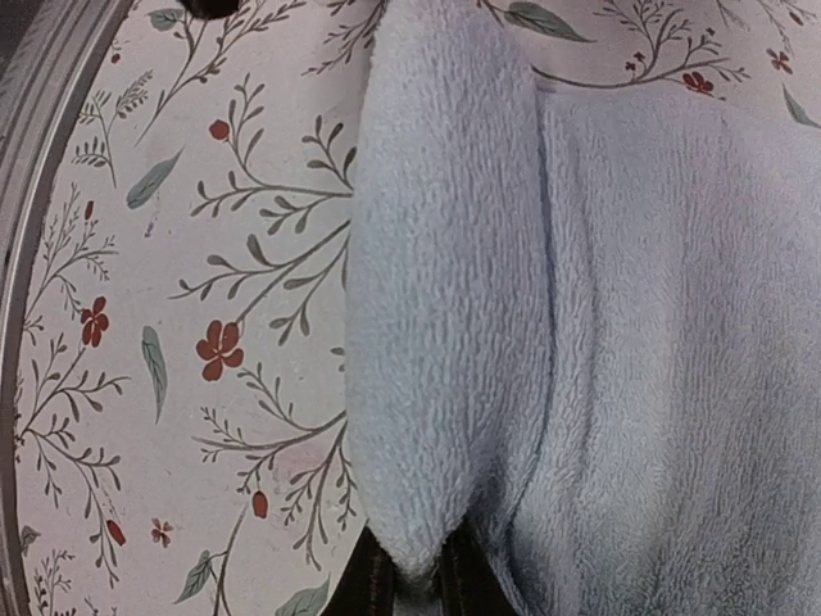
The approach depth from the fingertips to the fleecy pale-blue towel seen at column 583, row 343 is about 0.6 inches.
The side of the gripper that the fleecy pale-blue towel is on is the right.
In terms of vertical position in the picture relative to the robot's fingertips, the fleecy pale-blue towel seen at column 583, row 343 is further up.
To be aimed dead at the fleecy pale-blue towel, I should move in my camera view up.
